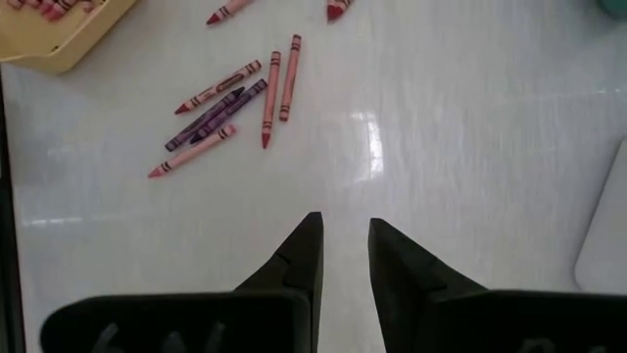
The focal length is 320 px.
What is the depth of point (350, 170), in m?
0.321
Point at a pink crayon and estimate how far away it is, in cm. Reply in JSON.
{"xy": [292, 65], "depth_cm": 30.9}
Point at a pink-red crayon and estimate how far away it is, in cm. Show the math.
Location: (170, 165)
Edge pixels: (148, 177), (234, 128)
Size in pixels = sqrt((234 - 148)^2 + (177 - 128)^2) = 99 px
Actual size: about 10.0 cm
Distance = focal length * actual size / size in pixels = 320 * 10.0 / 99 = 32.3 cm
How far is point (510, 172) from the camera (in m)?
0.330
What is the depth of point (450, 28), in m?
0.324
